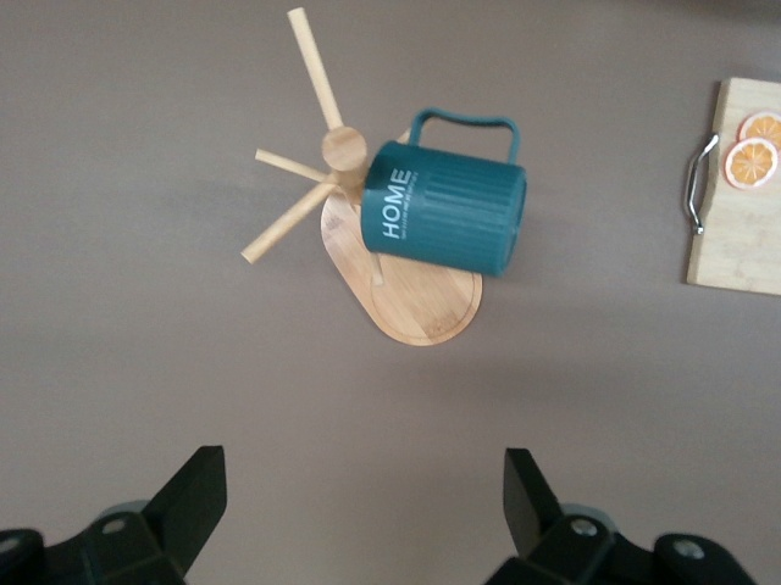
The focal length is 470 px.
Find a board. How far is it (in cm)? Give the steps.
Pixel: (738, 219)
Endpoints: (732, 78), (732, 289)
Size in pixels = 289 - 78 = 211 px
Physical size ≈ 24.1 cm
Distance = focal length · physical size / size in pixels = 470 · 24.1 / 211 = 53.7 cm
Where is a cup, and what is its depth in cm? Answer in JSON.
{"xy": [446, 207], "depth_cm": 29.7}
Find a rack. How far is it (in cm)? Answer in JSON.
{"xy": [416, 306], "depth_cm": 54.9}
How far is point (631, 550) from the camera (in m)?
0.107
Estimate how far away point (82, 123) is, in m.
0.528
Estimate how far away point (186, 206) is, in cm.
54.0
